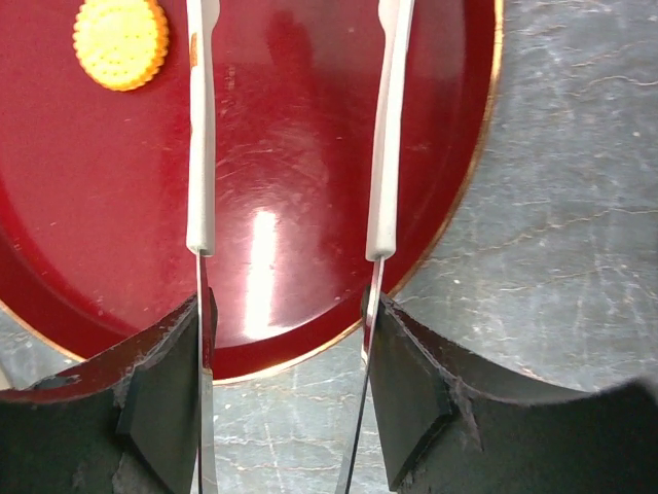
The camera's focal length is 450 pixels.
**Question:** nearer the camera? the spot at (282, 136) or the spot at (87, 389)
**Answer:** the spot at (87, 389)

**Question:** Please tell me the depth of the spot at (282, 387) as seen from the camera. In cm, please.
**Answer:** 23.3 centimetres

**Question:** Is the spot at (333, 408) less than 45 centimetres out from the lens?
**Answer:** yes

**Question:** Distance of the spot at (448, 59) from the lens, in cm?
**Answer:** 19.4 centimetres

